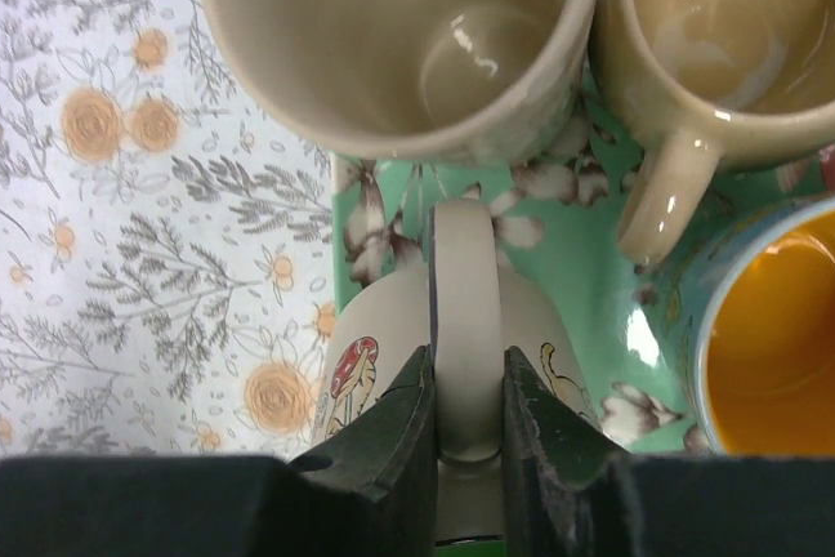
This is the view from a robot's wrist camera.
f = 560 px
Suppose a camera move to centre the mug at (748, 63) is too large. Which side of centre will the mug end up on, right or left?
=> Left.
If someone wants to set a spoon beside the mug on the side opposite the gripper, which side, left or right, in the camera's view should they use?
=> Right.
